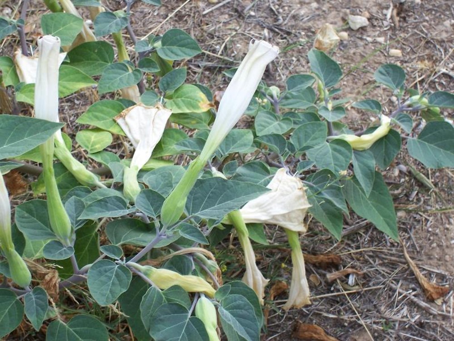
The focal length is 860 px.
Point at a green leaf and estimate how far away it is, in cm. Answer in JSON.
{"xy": [220, 196], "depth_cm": 63.9}
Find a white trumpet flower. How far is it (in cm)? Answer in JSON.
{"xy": [141, 139], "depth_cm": 83.2}
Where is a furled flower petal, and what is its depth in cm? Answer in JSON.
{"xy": [279, 203], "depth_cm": 81.2}
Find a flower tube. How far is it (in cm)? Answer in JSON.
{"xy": [47, 148], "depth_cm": 62.3}
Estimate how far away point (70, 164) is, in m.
0.782
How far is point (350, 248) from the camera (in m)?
0.961
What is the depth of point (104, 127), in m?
0.853
